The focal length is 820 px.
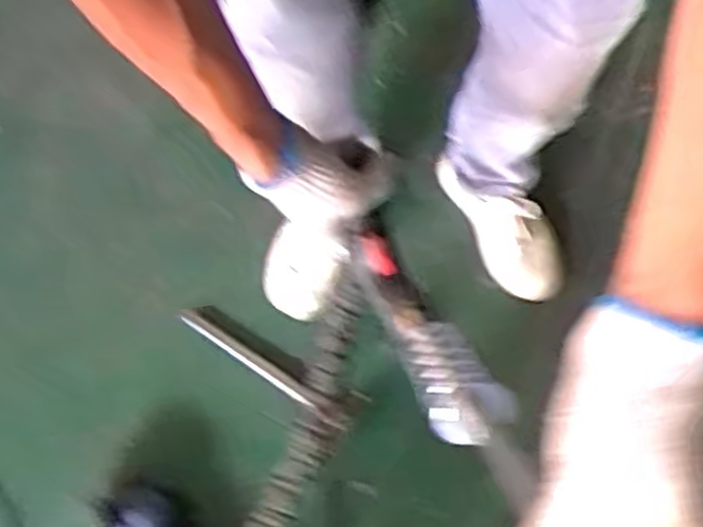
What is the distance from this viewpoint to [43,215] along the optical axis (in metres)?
1.476

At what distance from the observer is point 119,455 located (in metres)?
1.252

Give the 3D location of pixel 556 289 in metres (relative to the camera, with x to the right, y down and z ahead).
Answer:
(0.314, 0.040, 1.244)

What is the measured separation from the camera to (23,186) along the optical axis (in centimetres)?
147.0

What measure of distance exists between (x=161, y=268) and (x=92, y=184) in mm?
290

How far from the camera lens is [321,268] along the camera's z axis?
4.160 ft

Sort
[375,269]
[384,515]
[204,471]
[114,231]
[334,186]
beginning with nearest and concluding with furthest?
[334,186]
[375,269]
[384,515]
[204,471]
[114,231]

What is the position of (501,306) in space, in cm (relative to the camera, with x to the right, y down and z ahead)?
(22.9, 6.5, 124.3)

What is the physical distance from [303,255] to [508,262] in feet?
1.037

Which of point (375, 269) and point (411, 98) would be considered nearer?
point (375, 269)

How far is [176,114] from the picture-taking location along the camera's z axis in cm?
141.2

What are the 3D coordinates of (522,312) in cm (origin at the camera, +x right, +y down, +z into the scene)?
(26.2, 7.5, 124.5)

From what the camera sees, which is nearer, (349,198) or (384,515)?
(349,198)

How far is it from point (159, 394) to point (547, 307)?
677mm

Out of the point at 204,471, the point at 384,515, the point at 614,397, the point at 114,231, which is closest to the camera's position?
the point at 614,397

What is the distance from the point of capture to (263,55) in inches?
29.46

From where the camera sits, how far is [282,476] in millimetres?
1027

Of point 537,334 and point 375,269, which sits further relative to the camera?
point 537,334

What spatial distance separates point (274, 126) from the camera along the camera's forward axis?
2.057 feet

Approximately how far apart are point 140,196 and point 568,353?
1.350 meters

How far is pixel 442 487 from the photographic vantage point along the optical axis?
128.0 cm

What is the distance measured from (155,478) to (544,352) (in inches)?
24.04

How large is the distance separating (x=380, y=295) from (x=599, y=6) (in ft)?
1.043
